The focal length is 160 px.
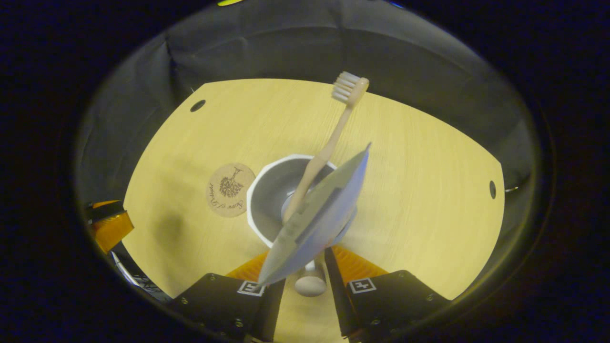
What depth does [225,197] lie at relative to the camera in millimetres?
212

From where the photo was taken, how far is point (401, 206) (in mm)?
193

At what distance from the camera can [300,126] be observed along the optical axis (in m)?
0.264

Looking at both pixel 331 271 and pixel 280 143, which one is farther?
pixel 280 143

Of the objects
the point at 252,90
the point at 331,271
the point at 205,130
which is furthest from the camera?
the point at 252,90

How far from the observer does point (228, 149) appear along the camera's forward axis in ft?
0.827

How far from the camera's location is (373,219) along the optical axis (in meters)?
0.191

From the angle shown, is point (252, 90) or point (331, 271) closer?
point (331, 271)

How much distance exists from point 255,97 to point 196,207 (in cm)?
30.5

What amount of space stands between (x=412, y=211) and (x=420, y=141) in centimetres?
16.3

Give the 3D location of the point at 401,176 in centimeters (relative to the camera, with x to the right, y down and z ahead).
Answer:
(15.4, 0.3, 21.2)

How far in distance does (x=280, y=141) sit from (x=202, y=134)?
0.640 feet

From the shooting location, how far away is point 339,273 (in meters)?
0.086

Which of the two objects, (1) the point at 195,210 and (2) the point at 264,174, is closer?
(2) the point at 264,174

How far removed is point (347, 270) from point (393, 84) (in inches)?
16.62

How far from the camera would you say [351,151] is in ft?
0.780

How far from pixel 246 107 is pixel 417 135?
380mm

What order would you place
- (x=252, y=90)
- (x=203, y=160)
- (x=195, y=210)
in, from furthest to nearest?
1. (x=252, y=90)
2. (x=203, y=160)
3. (x=195, y=210)

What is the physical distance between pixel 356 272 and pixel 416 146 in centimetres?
27.2

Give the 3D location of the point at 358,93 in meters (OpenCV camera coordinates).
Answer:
(0.030, -0.054, 0.073)

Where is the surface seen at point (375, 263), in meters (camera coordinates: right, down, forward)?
(0.096, 0.138, 0.163)

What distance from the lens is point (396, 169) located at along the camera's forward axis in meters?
0.218

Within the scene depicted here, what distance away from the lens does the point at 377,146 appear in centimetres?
23.9
